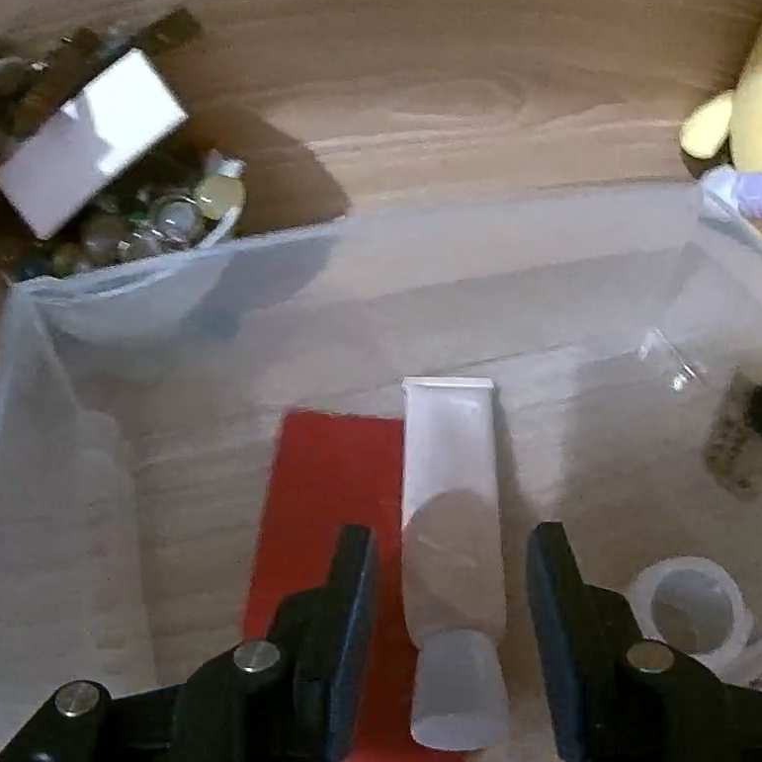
Would you mind estimating how wide the white tube is? Give it in inches. 1.1
How far is the white tube at (452,532) away from the red card at (328,502)? Give it in inches. 1.6
